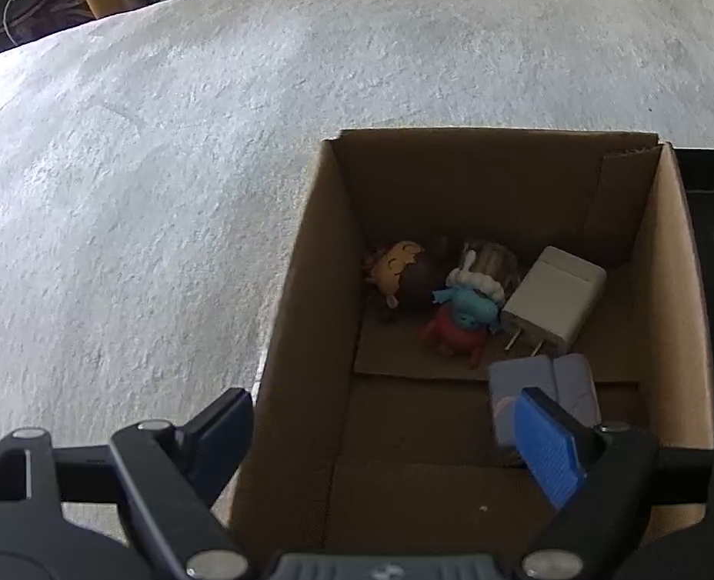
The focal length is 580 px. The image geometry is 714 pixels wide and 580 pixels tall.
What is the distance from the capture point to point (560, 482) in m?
0.10

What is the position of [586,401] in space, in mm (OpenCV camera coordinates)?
(93, 47, 218)

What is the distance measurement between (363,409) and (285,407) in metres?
0.08

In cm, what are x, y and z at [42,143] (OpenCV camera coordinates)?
(-35.1, -15.7, 55.0)

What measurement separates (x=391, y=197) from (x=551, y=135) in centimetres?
8.5

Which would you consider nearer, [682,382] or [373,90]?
[682,382]

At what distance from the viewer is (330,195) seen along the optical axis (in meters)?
0.26

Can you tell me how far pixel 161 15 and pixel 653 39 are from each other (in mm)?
598

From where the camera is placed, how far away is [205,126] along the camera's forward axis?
1.574 ft

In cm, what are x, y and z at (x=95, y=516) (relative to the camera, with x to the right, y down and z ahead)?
(-14.7, 12.8, 27.9)

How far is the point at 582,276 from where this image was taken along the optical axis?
26.7 cm

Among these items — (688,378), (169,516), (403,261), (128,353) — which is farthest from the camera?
(128,353)

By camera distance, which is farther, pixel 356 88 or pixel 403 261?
pixel 356 88

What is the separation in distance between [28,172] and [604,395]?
56.3cm

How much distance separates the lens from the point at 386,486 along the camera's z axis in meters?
0.25

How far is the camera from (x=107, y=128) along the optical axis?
526 millimetres

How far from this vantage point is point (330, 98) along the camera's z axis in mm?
459

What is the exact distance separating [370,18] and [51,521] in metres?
0.56

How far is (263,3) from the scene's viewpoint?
23.76 inches

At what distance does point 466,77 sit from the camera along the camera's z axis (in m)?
0.44

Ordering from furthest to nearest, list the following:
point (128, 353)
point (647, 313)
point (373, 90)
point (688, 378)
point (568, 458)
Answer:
point (373, 90) > point (128, 353) > point (647, 313) > point (688, 378) > point (568, 458)

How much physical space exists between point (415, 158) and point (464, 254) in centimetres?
5.8
